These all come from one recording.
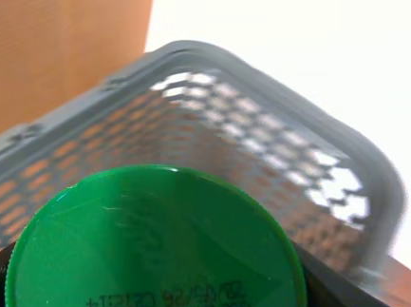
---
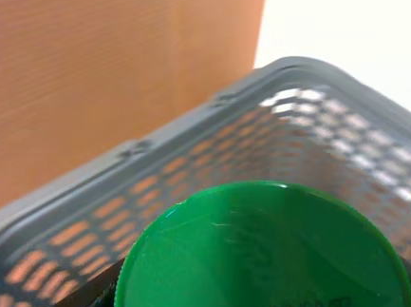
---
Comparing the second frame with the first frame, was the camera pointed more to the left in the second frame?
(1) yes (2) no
1
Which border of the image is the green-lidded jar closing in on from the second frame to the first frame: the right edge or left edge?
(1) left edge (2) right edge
1
